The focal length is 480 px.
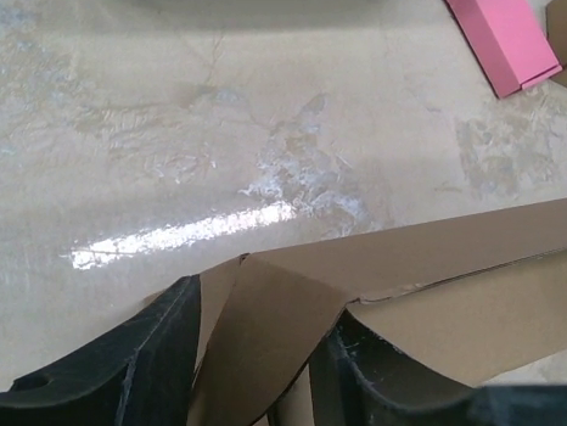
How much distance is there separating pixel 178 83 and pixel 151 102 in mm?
27

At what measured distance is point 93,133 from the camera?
0.32 metres

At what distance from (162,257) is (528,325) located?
0.731 ft

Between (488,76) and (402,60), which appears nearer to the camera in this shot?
(402,60)

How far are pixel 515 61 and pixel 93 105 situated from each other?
0.41 meters

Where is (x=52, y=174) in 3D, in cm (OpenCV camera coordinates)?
(-14.8, -2.4, 30.0)

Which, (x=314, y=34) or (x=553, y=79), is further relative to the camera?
(x=553, y=79)

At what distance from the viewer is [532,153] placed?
50.6 centimetres

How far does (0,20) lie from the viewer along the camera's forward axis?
30.5 centimetres

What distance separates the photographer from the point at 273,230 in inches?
14.09

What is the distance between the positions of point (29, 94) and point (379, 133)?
0.907 ft

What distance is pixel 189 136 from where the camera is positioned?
0.34 meters

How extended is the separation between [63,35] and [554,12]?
54.2 cm

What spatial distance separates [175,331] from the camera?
106 millimetres

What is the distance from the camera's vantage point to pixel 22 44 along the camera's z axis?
308 millimetres

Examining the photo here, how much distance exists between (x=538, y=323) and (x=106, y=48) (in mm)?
313

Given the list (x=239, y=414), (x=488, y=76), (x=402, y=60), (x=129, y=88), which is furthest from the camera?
(x=488, y=76)

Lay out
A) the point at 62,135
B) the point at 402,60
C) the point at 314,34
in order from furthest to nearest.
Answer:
the point at 402,60, the point at 314,34, the point at 62,135

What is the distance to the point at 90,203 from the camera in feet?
1.00

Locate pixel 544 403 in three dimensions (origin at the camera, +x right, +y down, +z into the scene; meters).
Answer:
(0.018, 0.013, 0.033)

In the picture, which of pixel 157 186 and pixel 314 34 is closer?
pixel 157 186

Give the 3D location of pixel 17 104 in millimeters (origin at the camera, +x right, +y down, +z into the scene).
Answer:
(-171, -70, 299)

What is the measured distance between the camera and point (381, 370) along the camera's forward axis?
0.08 metres
